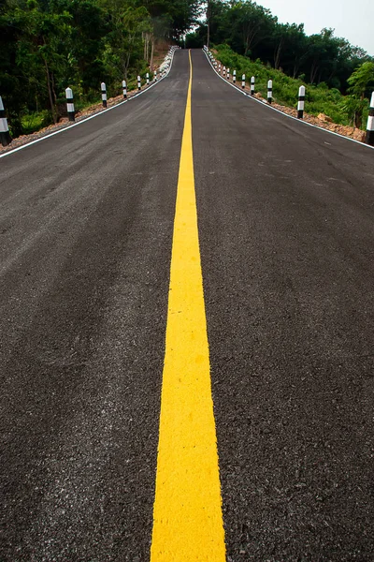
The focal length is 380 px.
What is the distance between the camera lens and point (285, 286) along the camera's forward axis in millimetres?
1969

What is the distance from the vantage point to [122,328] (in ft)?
5.39

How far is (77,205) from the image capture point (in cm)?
324

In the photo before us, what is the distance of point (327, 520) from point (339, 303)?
1.10m

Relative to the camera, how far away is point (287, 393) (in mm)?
1290

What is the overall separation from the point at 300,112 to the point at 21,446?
40.7 feet

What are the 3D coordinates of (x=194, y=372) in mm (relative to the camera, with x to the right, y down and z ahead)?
(28, 326, 1373)

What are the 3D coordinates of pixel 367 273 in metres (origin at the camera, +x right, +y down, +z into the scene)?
(1.01, -0.04, 2.14)

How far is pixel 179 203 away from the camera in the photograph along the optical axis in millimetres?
3188

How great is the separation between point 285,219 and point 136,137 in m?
4.60

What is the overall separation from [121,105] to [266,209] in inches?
551

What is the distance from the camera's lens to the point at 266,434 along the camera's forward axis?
115 cm

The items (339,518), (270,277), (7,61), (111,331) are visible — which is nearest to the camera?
(339,518)

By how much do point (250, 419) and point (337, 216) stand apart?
7.37 feet

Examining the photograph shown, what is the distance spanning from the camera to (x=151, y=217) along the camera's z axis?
9.52 feet

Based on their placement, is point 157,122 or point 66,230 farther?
point 157,122

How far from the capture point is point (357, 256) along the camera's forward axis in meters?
2.34

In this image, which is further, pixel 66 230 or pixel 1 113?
pixel 1 113

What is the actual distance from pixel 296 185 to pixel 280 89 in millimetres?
29634

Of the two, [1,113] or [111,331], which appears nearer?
[111,331]

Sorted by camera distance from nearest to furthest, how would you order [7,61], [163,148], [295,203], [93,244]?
1. [93,244]
2. [295,203]
3. [163,148]
4. [7,61]

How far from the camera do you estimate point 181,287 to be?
192cm

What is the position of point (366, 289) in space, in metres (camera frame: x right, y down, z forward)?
(0.92, 0.05, 1.96)
